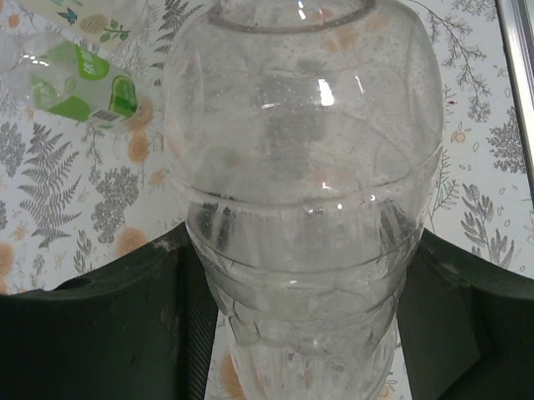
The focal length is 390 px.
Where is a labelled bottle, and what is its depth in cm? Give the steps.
Pixel: (65, 81)
Edges: (53, 112), (74, 44)
Size in pixels = √((74 − 53)² + (112 − 44)²) = 71 px
True size ≈ 6.4 cm
Distance = focal length × true size ÷ size in pixels = 390 × 6.4 ÷ 71 = 35.2 cm
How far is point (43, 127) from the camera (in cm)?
47.7
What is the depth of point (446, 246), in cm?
10.2
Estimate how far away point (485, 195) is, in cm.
30.5
